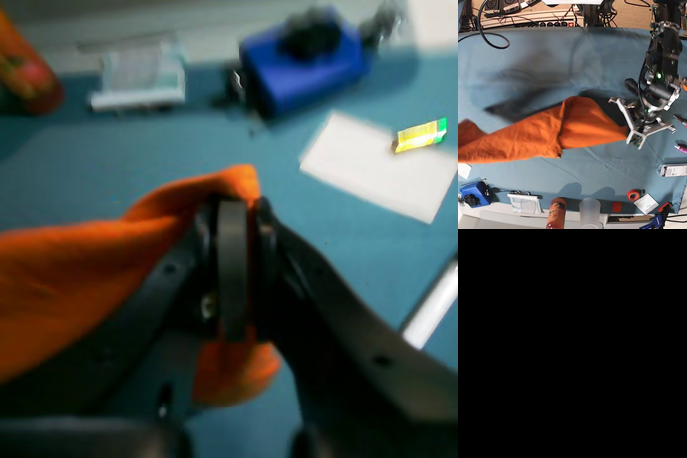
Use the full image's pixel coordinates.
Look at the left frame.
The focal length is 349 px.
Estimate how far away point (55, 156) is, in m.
0.42
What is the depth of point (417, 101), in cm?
37.0
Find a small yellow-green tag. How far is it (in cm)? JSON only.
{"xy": [420, 134], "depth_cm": 34.9}
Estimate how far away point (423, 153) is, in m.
0.34
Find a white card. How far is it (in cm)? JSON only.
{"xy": [376, 166], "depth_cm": 34.7}
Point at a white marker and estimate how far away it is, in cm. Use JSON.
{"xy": [437, 292], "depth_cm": 28.2}
